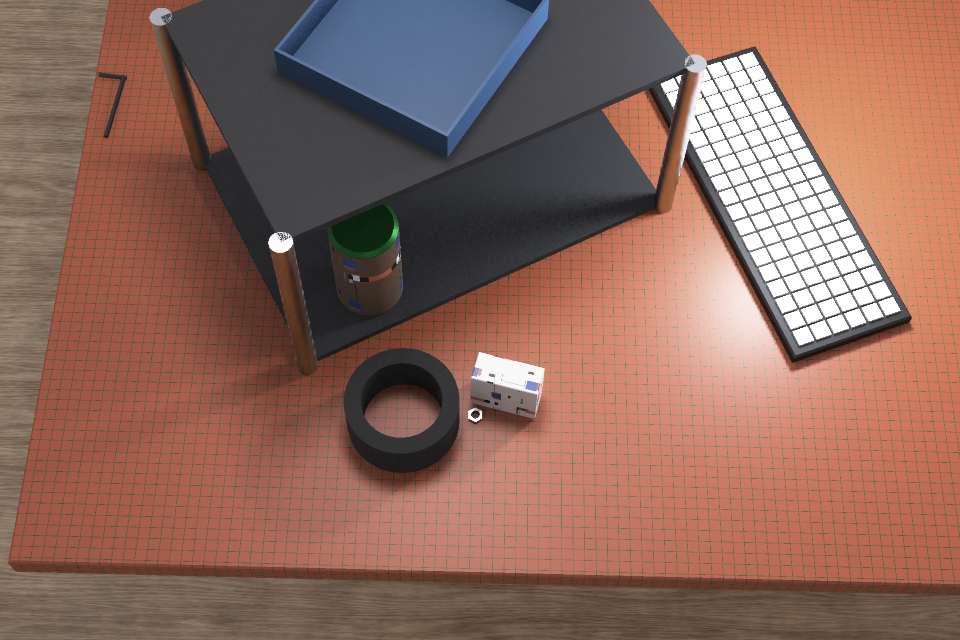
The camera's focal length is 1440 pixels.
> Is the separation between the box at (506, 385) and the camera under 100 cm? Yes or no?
No
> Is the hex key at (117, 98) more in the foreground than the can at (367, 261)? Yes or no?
No
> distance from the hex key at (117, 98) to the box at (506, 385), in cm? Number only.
55
